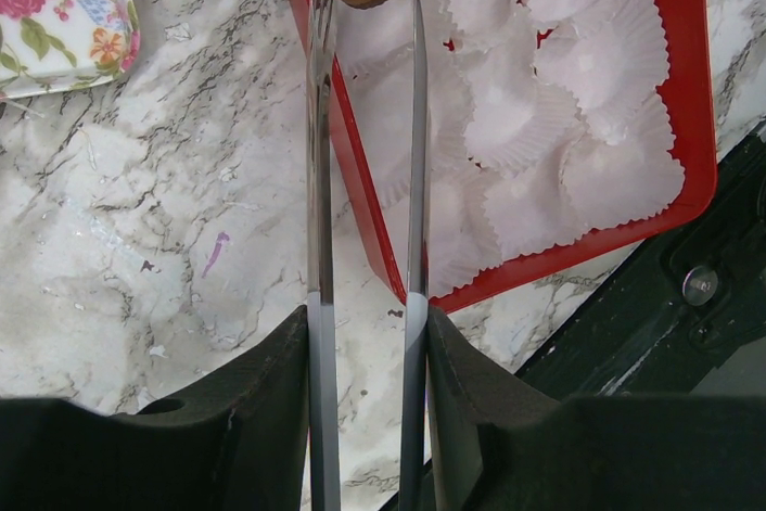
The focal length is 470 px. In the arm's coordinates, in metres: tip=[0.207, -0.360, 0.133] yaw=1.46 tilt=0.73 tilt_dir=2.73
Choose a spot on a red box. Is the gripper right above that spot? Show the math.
Red box: pixel (684, 90)
Where the gripper would land: (323, 253)
Offset right in the picture ≈ 0.188 m
Offset up in the picture ≈ 0.087 m
Picture right, in the arm's axes = (cos(yaw), sin(yaw)) = (cos(1.46), sin(1.46)) = (0.111, 0.994)
Picture up, in the arm's axes = (-sin(yaw), cos(yaw)) = (-0.994, 0.111)
Move = offset right * picture right + offset up * picture up = 0.188 * (0.111, 0.994) + 0.087 * (-0.994, 0.111) = (-0.066, 0.197) m
Target = tip + move = (0.207, -0.360) + (-0.066, 0.197) = (0.141, -0.163) m
Length of the move = sqrt((-0.066)^2 + 0.197^2) = 0.208 m
Lined up (within 0.02 m)? 0.208 >= 0.02, so no
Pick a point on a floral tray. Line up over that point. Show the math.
Floral tray: pixel (22, 43)
Where the gripper would land: (323, 253)
Offset right in the picture ≈ -0.129 m
Offset up in the picture ≈ 0.099 m
Picture right, in the arm's axes = (cos(yaw), sin(yaw)) = (cos(1.46), sin(1.46)) = (0.111, 0.994)
Picture up, in the arm's axes = (-sin(yaw), cos(yaw)) = (-0.994, 0.111)
Move = offset right * picture right + offset up * picture up = -0.129 * (0.111, 0.994) + 0.099 * (-0.994, 0.111) = (-0.113, -0.117) m
Target = tip + move = (0.207, -0.360) + (-0.113, -0.117) = (0.094, -0.477) m
Length of the move = sqrt((-0.113)^2 + (-0.117)^2) = 0.163 m
Lined up before moving (within 0.02 m)? 0.163 >= 0.02, so no
